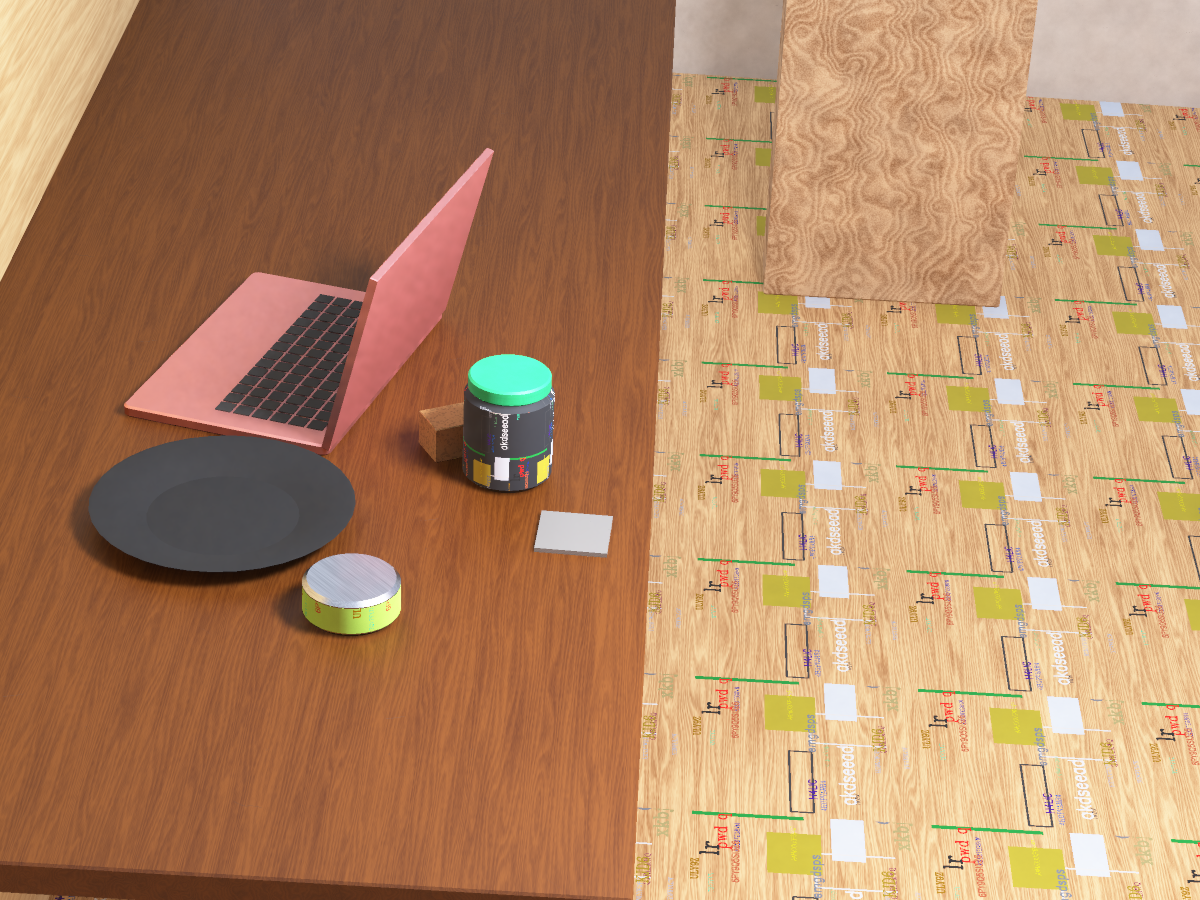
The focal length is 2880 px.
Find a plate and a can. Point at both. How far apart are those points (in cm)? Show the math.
Plate: pixel (221, 503), depth ≈ 262.5 cm
Can: pixel (351, 594), depth ≈ 244.6 cm
Offset in the image plane ≈ 15.3 cm
Depth offset = 262.5 - 244.6 = 17.9 cm
Distance = √(offset in the image plane² + depth offset²) = √(15.3² + 17.9²) = 23.5 cm
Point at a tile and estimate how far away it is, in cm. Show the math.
Location: (573, 534)
Edge pixels: (537, 531), (609, 536)
Size in the image = √((609 - 537)² + (536 - 531)²) = 72 px
Actual size ≈ 6.5 cm
Distance = focal length · actual size / size in the image = 2880 · 6.5 / 72 = 260.0 cm
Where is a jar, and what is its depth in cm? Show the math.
Location: (508, 423)
Edge pixels: (505, 492), (510, 354)
Size in the image = √((510 - 505)² + (492 - 354)²) = 138 px
Actual size ≈ 12.8 cm
Distance = focal length · actual size / size in the image = 2880 · 12.8 / 138 = 267.1 cm
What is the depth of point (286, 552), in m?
2.539
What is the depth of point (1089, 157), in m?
5.490
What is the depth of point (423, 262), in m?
2.763
